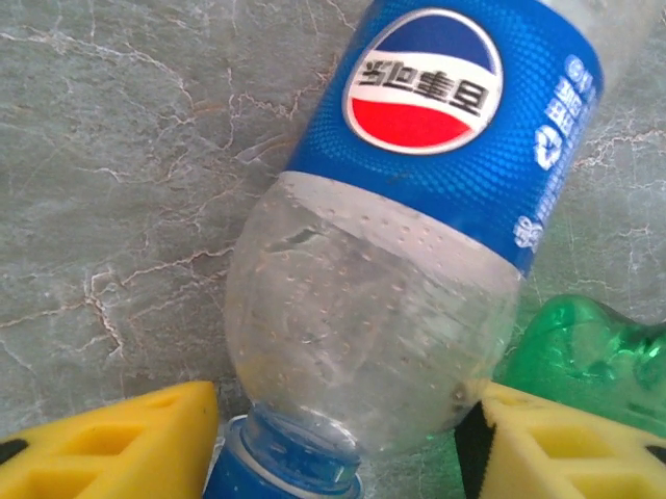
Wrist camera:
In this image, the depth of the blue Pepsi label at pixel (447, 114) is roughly 7.0 centimeters.
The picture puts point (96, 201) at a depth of 10.3 centimeters.
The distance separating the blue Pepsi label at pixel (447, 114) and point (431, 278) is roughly 2.8 centimeters.
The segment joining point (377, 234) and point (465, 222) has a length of 1.4 centimeters.
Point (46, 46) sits 10.1 centimeters from the camera.
